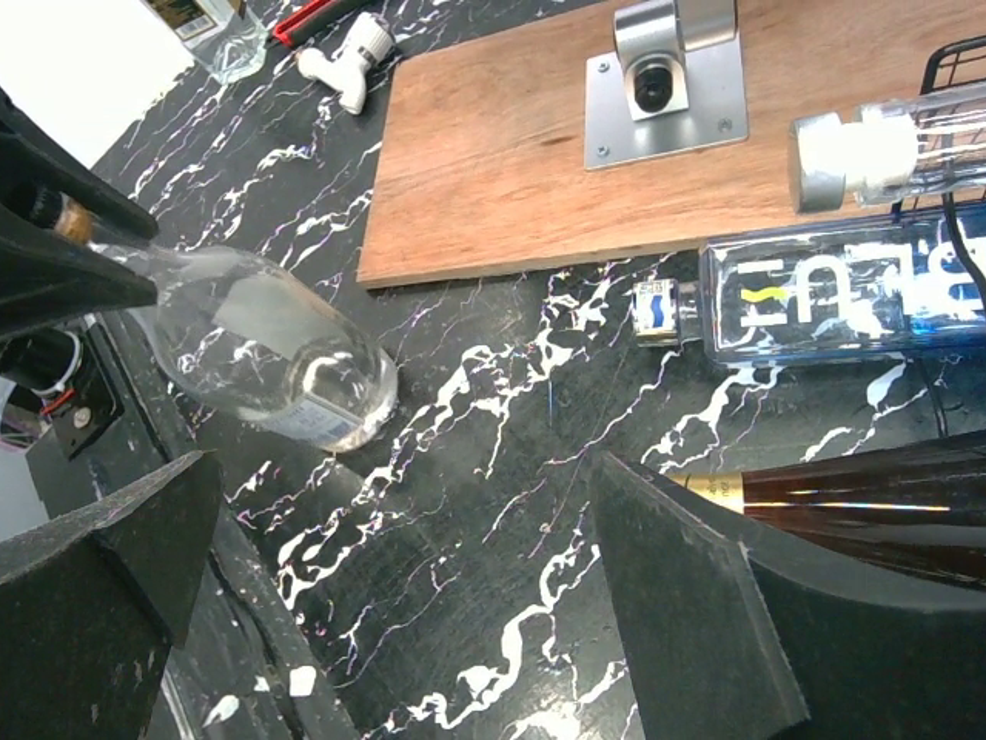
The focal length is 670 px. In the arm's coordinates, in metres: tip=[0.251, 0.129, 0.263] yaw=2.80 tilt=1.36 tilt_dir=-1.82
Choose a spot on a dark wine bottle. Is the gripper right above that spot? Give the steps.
Dark wine bottle: pixel (903, 507)
Going straight down, the gripper lands at: (610, 604)
Gap right in the image ≈ 0.130 m
Gap up in the image ≈ 0.020 m
Image right, in the arm's axes = (cos(yaw), sin(yaw)) = (cos(2.80), sin(2.80)) = (-0.942, 0.335)
Image up, in the arm's axes = (-sin(yaw), cos(yaw)) = (-0.335, -0.942)
Move = gap right × image right + gap up × image up = 0.130 × (-0.942, 0.335) + 0.020 × (-0.335, -0.942) = (-0.129, 0.025) m
Goal = tip + move = (0.251, 0.129) + (-0.129, 0.025) = (0.122, 0.154) m
Distance to move = √((-0.129)² + 0.025²) = 0.131 m
Lined up (within 0.02 m)? 0.131 ≥ 0.02, so no
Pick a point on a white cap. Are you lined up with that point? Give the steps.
White cap: pixel (858, 154)
Going straight down, the gripper lands at: (610, 604)
Gap right in the image ≈ 0.127 m
Gap up in the image ≈ 0.108 m
Image right, in the arm's axes = (cos(yaw), sin(yaw)) = (cos(2.80), sin(2.80)) = (-0.942, 0.335)
Image up, in the arm's axes = (-sin(yaw), cos(yaw)) = (-0.335, -0.942)
Move = gap right × image right + gap up × image up = 0.127 × (-0.942, 0.335) + 0.108 × (-0.335, -0.942) = (-0.156, -0.059) m
Goal = tip + move = (0.251, 0.129) + (-0.156, -0.059) = (0.095, 0.070) m
Distance to move = √((-0.156)² + (-0.059)²) = 0.167 m
Lined up (within 0.02 m)? 0.167 ≥ 0.02, so no
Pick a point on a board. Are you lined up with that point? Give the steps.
Board: pixel (490, 207)
Going straight down, the gripper lands at: (610, 604)
Gap right in the image ≈ -0.041 m
Gap up in the image ≈ 0.270 m
Image right, in the arm's axes = (cos(yaw), sin(yaw)) = (cos(2.80), sin(2.80)) = (-0.942, 0.335)
Image up, in the arm's axes = (-sin(yaw), cos(yaw)) = (-0.335, -0.942)
Move = gap right × image right + gap up × image up = -0.041 × (-0.942, 0.335) + 0.270 × (-0.335, -0.942) = (-0.052, -0.268) m
Goal = tip + move = (0.251, 0.129) + (-0.052, -0.268) = (0.199, -0.139) m
Distance to move = √((-0.052)² + (-0.268)²) = 0.273 m
Lined up (within 0.02 m)? 0.273 ≥ 0.02, so no
